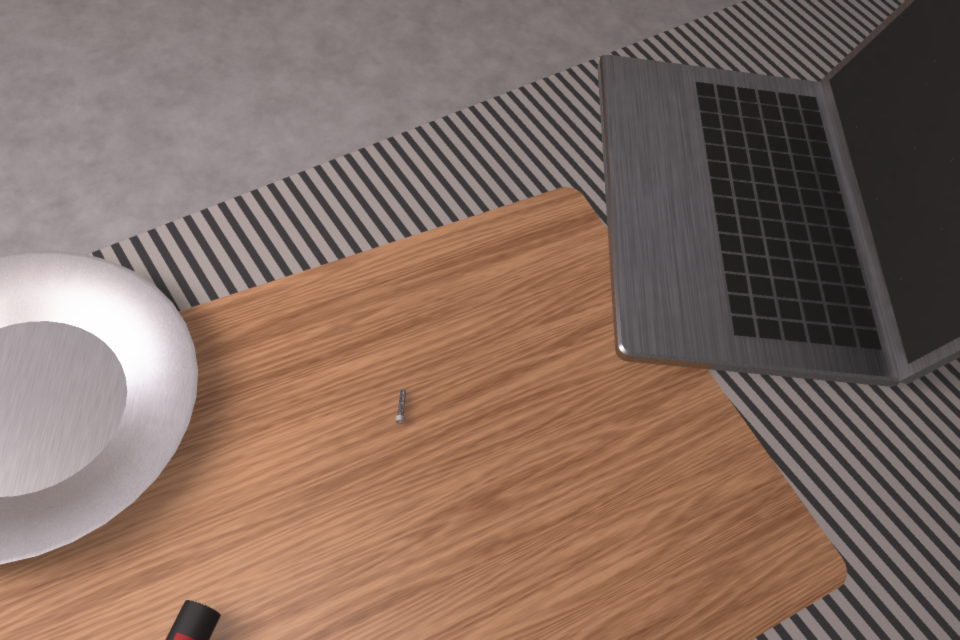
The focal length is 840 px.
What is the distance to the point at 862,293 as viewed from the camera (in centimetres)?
63.8

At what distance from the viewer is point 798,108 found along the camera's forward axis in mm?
744

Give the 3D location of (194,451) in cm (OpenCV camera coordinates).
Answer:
(-17.5, 8.1, 51.7)

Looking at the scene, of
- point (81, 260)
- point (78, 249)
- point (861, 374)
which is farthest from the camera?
point (78, 249)

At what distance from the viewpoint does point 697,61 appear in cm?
78.0

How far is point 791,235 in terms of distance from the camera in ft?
2.166

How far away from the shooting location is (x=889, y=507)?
0.559m

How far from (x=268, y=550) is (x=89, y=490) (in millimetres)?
108

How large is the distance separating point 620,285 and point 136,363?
1.097ft

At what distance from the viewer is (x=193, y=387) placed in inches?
20.36

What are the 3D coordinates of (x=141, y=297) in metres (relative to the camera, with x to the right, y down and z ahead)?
(-0.221, -0.015, 0.550)

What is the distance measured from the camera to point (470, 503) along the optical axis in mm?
522

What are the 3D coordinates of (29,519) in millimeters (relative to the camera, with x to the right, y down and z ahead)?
(-252, 112, 471)

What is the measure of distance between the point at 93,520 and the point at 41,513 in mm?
33

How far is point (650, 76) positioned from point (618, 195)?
0.486 ft

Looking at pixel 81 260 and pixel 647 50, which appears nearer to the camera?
pixel 81 260

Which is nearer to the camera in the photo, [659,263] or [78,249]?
[659,263]

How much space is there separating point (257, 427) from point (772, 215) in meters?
0.425

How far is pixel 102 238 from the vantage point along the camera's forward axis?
4.902ft

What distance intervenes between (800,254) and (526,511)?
1.000ft

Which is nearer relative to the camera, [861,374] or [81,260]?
[81,260]

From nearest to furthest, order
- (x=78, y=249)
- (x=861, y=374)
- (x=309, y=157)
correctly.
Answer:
(x=861, y=374) < (x=78, y=249) < (x=309, y=157)

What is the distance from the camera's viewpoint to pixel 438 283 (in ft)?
1.994
